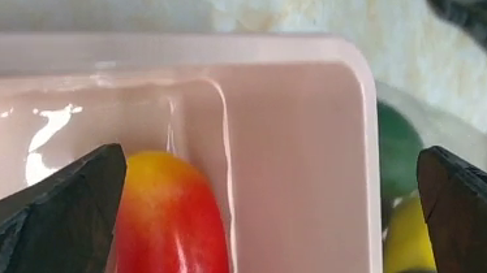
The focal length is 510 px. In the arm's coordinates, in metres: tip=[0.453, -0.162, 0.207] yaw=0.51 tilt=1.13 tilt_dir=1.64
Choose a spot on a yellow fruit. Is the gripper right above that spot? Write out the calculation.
Yellow fruit: at (408, 250)
Going straight down, the gripper lands at: (55, 149)
Offset right in the picture ≈ 0.210 m
Offset up in the picture ≈ -0.072 m
Picture right, in the arm's axes = (cos(yaw), sin(yaw)) = (cos(0.51), sin(0.51)) = (0.873, 0.488)
Picture up, in the arm's axes = (-sin(yaw), cos(yaw)) = (-0.488, 0.873)
Move = offset right × picture right + offset up × picture up = 0.210 × (0.873, 0.488) + (-0.072) × (-0.488, 0.873) = (0.218, 0.040) m
Goal = tip + move = (0.453, -0.162) + (0.218, 0.040) = (0.671, -0.122) m
Distance to move = √(0.218² + 0.040²) = 0.222 m
Lined up (within 0.02 m)? 0.222 ≥ 0.02, so no
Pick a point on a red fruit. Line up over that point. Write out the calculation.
Red fruit: at (173, 261)
Going straight down, the gripper lands at: (55, 149)
Offset right in the picture ≈ 0.046 m
Offset up in the picture ≈ -0.060 m
Picture right, in the arm's axes = (cos(yaw), sin(yaw)) = (cos(0.51), sin(0.51)) = (0.873, 0.488)
Picture up, in the arm's axes = (-sin(yaw), cos(yaw)) = (-0.488, 0.873)
Move = offset right × picture right + offset up × picture up = 0.046 × (0.873, 0.488) + (-0.060) × (-0.488, 0.873) = (0.069, -0.030) m
Goal = tip + move = (0.453, -0.162) + (0.069, -0.030) = (0.522, -0.192) m
Distance to move = √(0.069² + (-0.030)²) = 0.075 m
Lined up already (within 0.02 m)? 0.075 ≥ 0.02, so no
